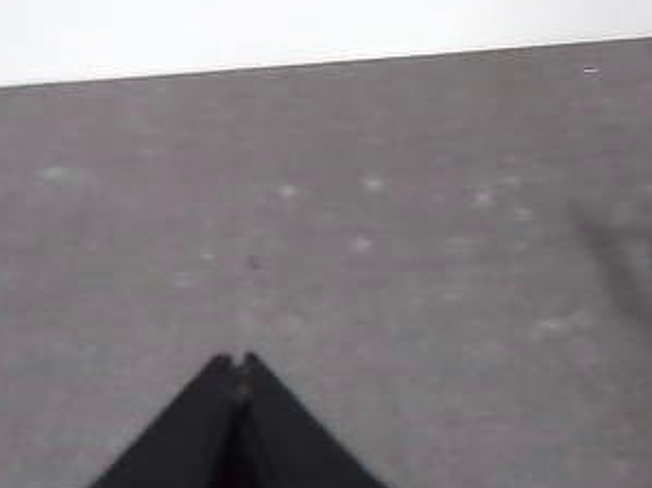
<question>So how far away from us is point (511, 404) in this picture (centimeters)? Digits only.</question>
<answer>57.1</answer>
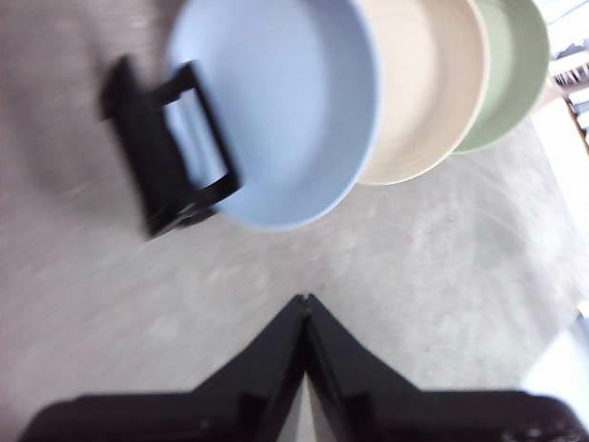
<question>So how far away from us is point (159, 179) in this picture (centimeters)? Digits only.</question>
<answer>31.9</answer>
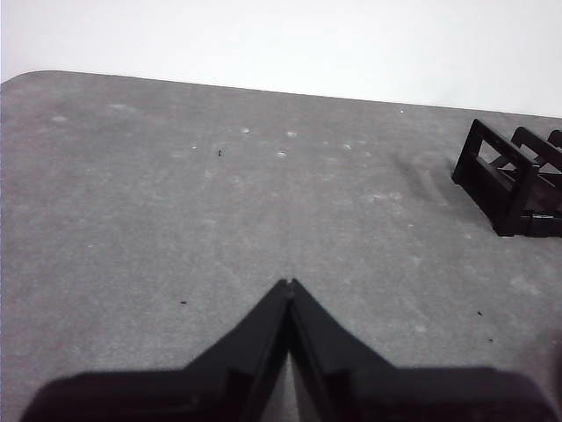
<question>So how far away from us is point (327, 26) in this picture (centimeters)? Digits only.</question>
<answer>65.9</answer>
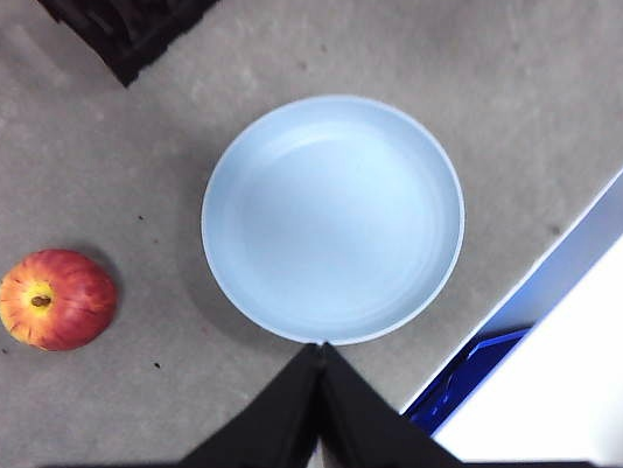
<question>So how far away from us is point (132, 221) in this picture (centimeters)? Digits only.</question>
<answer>43.9</answer>
